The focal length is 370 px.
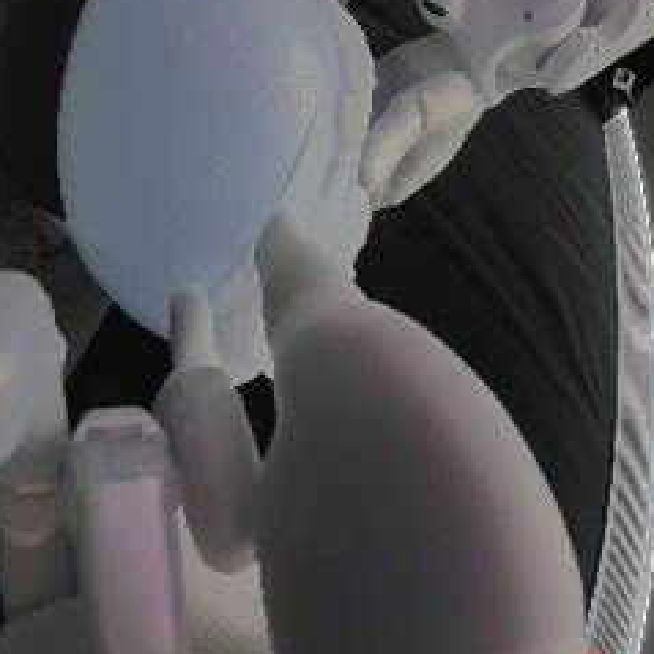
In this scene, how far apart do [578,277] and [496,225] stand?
587mm

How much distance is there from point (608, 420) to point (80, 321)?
1.874m

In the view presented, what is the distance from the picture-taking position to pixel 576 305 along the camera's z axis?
139.0 centimetres

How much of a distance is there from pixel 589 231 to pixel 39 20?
212.2 centimetres

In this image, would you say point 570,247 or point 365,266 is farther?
point 570,247

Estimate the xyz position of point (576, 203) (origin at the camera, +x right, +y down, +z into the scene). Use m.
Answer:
(1.244, -0.510, 1.611)

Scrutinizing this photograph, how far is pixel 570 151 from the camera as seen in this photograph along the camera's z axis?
174.7 cm

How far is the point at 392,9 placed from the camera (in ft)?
4.096

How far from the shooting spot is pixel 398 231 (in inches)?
39.22

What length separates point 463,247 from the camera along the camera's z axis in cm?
110.6

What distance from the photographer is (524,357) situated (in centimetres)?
114.7

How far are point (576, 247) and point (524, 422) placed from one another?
84.2 centimetres

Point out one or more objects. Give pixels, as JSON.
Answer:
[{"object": "balloon", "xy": [201, 88]}]

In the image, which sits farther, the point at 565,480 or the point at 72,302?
the point at 565,480

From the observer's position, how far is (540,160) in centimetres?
151.8

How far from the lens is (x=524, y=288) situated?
121.6 cm

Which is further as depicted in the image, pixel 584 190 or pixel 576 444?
pixel 584 190

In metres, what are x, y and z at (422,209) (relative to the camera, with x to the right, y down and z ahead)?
(0.281, -0.276, 1.059)
